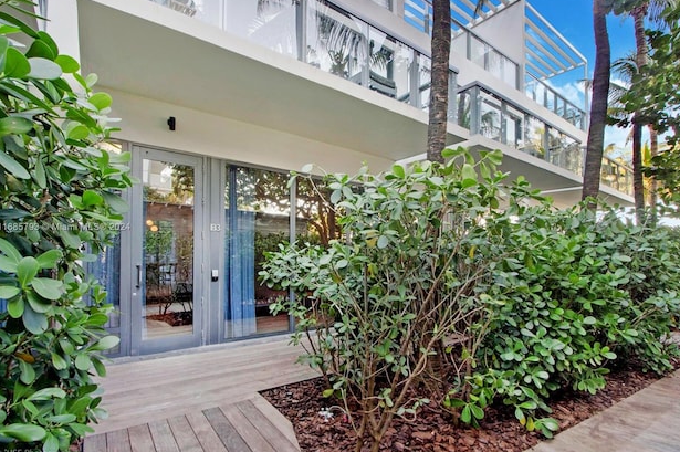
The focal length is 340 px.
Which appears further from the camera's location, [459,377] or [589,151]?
[589,151]

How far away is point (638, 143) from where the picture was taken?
7930 mm

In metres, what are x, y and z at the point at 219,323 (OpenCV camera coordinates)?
(-1.78, 1.44, 4.98)

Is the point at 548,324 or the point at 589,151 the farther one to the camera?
the point at 589,151

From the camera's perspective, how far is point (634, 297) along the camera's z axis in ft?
12.0

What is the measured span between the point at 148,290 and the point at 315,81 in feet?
11.7

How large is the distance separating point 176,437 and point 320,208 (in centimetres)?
419

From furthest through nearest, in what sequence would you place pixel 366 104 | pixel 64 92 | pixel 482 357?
pixel 366 104
pixel 482 357
pixel 64 92

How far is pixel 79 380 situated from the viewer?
1.15 meters

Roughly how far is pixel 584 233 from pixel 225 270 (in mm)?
4538

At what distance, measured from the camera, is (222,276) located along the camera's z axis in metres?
5.07

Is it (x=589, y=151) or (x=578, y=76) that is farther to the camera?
(x=578, y=76)

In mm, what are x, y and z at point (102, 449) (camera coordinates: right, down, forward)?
(-1552, 1458, 2198)

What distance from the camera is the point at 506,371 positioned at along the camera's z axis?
241 centimetres

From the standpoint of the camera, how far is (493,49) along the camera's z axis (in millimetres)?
10681

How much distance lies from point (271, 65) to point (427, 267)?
10.1 ft

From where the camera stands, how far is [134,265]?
14.6 ft

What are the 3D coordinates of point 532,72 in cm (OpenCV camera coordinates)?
(714, -571, 1242)

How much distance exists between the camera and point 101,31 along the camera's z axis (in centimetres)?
331

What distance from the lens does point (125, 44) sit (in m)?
3.49

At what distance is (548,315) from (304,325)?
1996mm

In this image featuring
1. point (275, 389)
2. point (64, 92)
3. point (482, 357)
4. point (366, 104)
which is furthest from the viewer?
point (366, 104)

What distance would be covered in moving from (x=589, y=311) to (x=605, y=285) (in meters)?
0.26
